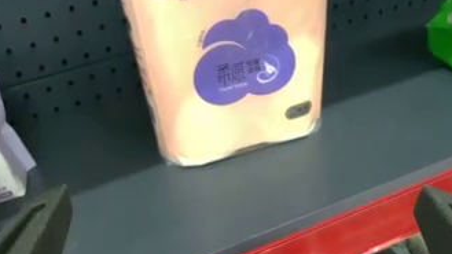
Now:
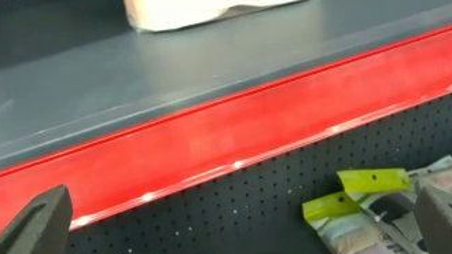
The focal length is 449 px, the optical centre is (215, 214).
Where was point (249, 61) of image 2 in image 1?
[261, 218]
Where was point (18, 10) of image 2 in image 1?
[59, 118]
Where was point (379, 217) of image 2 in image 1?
out of view
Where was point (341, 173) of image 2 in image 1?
hidden
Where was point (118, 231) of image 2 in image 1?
out of view
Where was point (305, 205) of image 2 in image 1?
out of view
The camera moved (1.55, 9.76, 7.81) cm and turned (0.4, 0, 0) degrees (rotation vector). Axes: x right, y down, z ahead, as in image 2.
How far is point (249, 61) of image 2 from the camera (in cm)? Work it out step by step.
Same point in image 1: (261, 218)
Lens distortion: small
Without the rotation = (261, 218) rotated by (-0.4, 0, 0) degrees = (261, 221)
Shift in y = 221 - 61 = 160 px
Pixels from centre = 221 - 214 = 7 px
Depth = (focal length * move down - pixels from centre * move ahead) / shift = (449 * 9.76 - 7 * 7.81) / 160 = (4382.24 - 54.67) / 160 = 4327.57 / 160 = 27.0 cm
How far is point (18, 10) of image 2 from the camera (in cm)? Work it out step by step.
Same point in image 1: (59, 118)
Lens distortion: small
Without the rotation = (59, 118) rotated by (-0.4, 0, 0) degrees = (59, 121)
Shift in y = 121 - 10 = 111 px
Pixels from centre = 121 - 214 = -93 px
Depth = (focal length * move down - pixels from centre * move ahead) / shift = (449 * 9.76 - (-93) * 7.81) / 111 = (4382.24 - (-726.33)) / 111 = 5108.57 / 111 = 46.0 cm
